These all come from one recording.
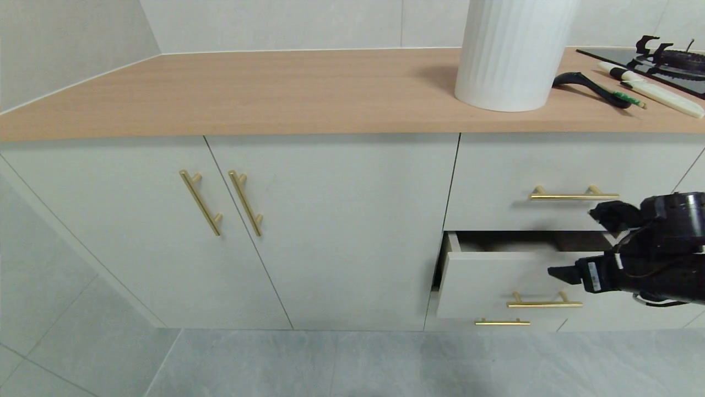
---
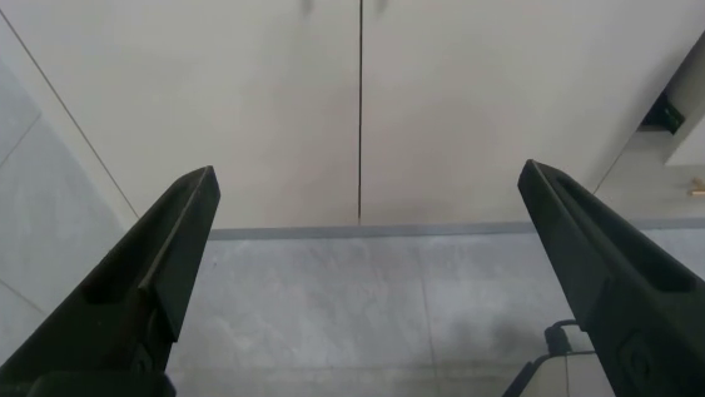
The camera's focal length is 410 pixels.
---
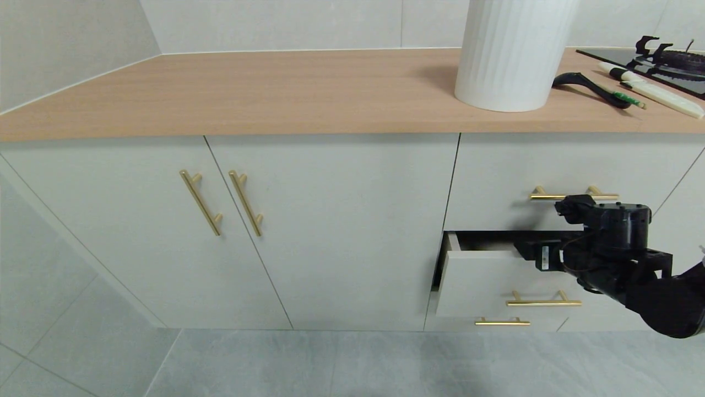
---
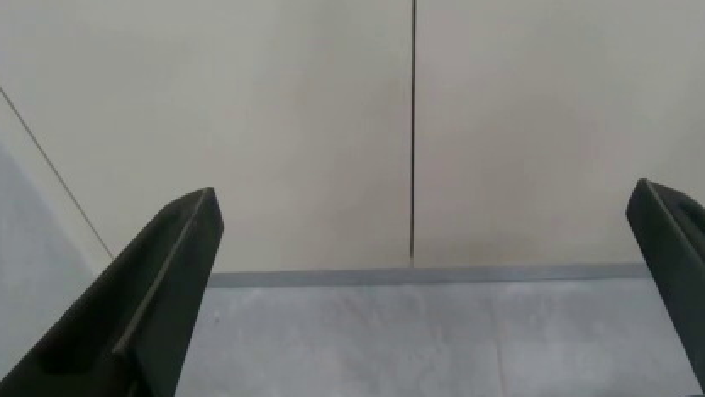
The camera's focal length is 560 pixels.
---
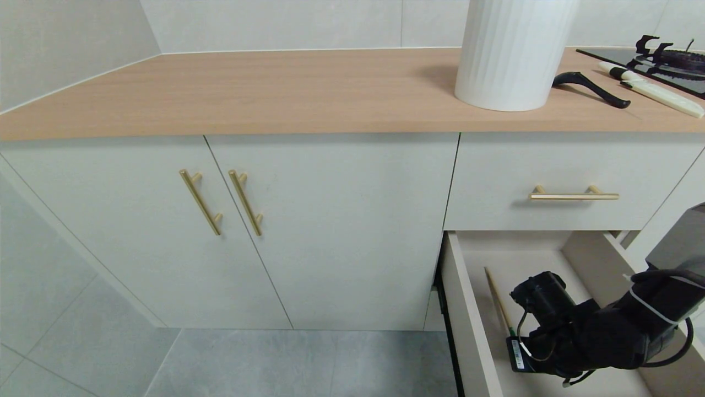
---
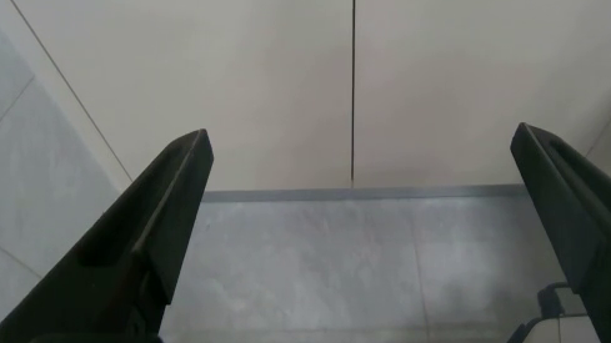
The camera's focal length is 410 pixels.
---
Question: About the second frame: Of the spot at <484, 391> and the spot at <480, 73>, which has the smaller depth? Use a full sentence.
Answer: Weighing the spot at <484, 391> against the spot at <480, 73> for camera distance, the nearer is the spot at <480, 73>.

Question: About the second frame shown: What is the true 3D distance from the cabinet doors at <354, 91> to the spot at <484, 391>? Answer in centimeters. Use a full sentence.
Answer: The actual distance between the cabinet doors at <354, 91> and the spot at <484, 391> is close to 50.8 cm.

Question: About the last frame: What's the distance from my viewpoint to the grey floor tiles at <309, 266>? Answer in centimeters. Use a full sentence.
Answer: The picture puts the grey floor tiles at <309, 266> at a depth of 74.4 cm.

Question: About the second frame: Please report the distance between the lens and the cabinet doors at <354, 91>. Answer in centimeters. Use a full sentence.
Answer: The picture puts the cabinet doors at <354, 91> at a depth of 51.5 cm.

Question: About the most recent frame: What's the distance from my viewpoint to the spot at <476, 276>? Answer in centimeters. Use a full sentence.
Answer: The camera is separated from the spot at <476, 276> by 71.6 cm.

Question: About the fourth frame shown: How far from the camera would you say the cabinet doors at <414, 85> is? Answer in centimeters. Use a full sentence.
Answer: The scene depth at the cabinet doors at <414, 85> is 52.0 cm.

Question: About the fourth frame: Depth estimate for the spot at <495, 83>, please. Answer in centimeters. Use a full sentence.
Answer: The distance between the lens and the spot at <495, 83> is 51.8 cm.

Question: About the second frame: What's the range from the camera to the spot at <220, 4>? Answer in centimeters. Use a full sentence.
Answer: The distance between the lens and the spot at <220, 4> is 42.1 cm.

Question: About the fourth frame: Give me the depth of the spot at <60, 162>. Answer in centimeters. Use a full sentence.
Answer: The z-distance from the camera to the spot at <60, 162> is 58.4 cm.

